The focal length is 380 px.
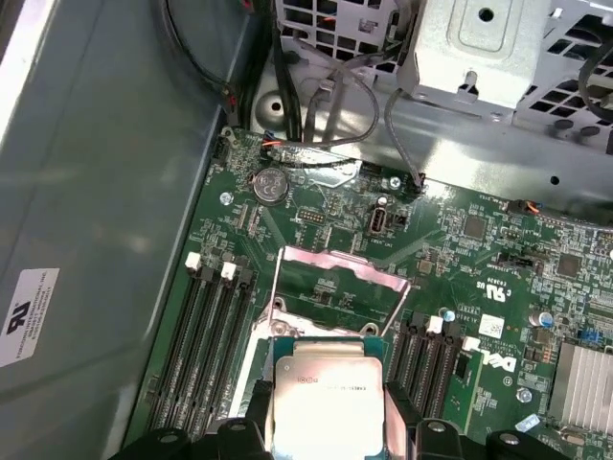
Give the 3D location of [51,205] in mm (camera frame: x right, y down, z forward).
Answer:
(-76, -9, 112)

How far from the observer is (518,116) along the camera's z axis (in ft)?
0.802

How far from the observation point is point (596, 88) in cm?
20.1

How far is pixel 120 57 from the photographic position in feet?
0.406

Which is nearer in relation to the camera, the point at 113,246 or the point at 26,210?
the point at 26,210

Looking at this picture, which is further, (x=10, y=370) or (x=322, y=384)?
(x=322, y=384)

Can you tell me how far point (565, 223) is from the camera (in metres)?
0.223

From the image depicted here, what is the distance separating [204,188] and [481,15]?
6.50 inches

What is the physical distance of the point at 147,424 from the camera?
213mm

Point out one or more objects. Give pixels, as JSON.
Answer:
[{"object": "cpu cover", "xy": [330, 260]}]

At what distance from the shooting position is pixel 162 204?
18.8 centimetres

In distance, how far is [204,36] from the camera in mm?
181

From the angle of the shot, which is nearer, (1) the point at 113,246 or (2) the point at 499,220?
(1) the point at 113,246

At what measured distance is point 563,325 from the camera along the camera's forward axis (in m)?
0.216

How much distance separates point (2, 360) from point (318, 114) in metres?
0.206

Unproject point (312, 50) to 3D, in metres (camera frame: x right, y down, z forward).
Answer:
(0.003, -0.103, 0.211)

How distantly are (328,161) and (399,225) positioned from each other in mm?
57

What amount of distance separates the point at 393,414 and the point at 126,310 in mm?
130
